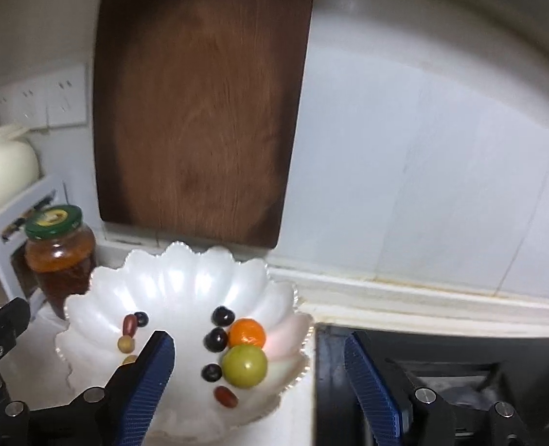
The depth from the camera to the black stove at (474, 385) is 25.8 centimetres.
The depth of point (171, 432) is 18.5 centimetres.
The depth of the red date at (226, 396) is 26.2 centimetres.
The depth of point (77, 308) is 28.4 centimetres.
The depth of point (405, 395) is 7.0 centimetres.
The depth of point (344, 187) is 37.5 centimetres.
